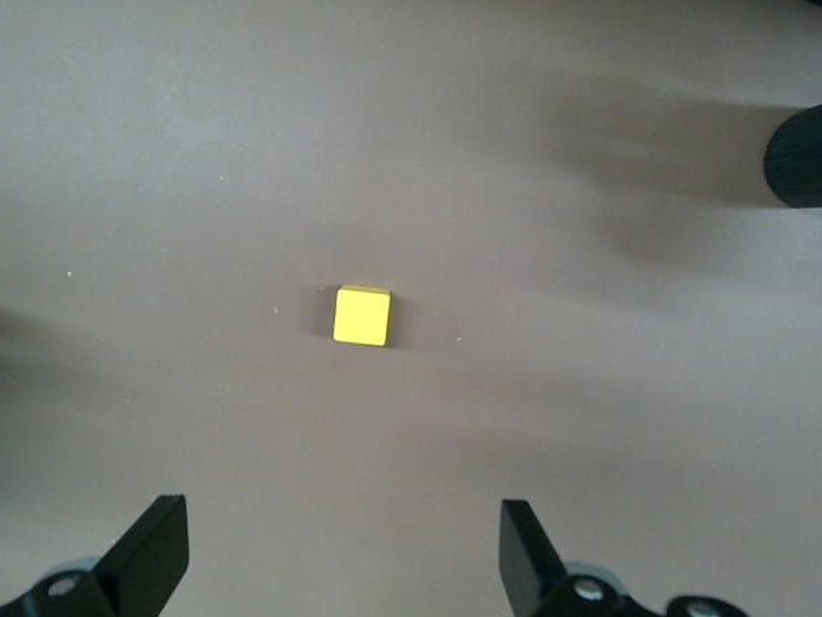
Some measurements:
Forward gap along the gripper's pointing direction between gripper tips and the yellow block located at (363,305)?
35 centimeters.

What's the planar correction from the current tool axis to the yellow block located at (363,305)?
1 centimeter to the left, 3 centimeters up.

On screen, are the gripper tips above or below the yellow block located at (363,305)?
In the 2D image, the gripper tips are below the yellow block located at (363,305).

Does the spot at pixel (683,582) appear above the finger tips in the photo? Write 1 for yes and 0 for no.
0.

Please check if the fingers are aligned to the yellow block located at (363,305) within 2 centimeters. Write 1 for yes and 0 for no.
0

